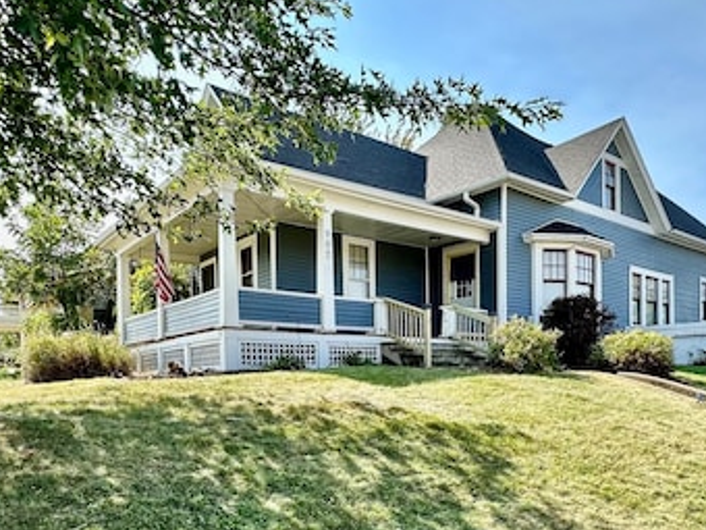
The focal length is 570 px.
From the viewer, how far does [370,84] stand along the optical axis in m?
5.31

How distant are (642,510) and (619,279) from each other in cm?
1471

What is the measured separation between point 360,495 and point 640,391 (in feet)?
19.0

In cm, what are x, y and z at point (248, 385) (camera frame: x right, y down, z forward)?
(-148, 170, 786)

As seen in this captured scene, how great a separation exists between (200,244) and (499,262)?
798cm

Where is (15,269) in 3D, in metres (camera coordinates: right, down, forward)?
(-14.14, 0.23, 23.71)

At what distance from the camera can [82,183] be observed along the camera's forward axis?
643cm

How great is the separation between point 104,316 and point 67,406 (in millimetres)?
19721

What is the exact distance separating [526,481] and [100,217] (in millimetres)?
5569

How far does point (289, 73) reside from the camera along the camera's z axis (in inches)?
208

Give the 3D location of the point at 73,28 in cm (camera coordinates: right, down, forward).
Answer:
(-137, -114, 288)

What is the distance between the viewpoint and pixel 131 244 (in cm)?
1505

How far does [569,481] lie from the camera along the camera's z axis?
16.2ft

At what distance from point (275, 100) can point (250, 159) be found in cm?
99

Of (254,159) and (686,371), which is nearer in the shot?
(254,159)

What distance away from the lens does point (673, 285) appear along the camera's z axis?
788 inches

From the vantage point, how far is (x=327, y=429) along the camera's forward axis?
5.75 metres

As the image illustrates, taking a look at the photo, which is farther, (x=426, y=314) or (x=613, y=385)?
(x=426, y=314)

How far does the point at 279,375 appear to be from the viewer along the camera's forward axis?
29.5 ft

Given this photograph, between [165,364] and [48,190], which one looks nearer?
[48,190]

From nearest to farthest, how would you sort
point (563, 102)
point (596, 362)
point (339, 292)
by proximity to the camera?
point (563, 102) → point (596, 362) → point (339, 292)

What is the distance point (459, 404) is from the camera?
716 cm

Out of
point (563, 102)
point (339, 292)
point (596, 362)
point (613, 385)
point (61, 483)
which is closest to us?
point (61, 483)
